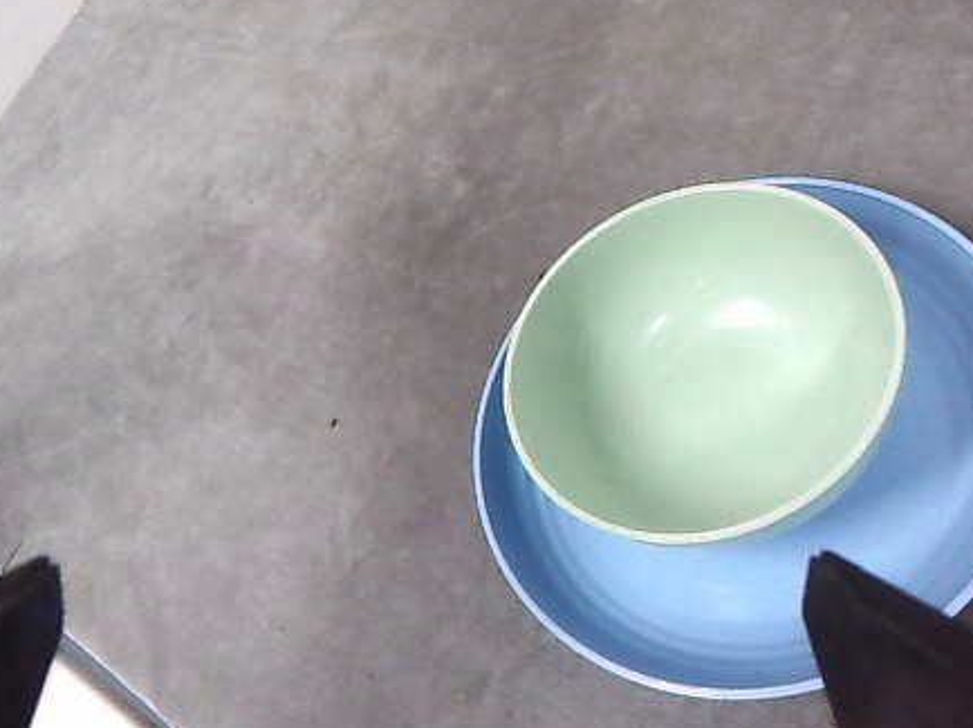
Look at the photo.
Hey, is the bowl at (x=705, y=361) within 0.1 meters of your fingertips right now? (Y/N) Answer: N
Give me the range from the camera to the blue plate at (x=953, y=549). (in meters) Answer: 0.318
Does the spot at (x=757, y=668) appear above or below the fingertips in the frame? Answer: below
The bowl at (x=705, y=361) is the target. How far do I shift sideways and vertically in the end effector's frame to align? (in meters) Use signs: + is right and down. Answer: 0.107, 0.078
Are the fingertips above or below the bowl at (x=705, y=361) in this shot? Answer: below
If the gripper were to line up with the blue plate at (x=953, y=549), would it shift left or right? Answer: right
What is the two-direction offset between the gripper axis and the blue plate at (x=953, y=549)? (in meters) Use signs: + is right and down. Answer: 0.162, 0.103
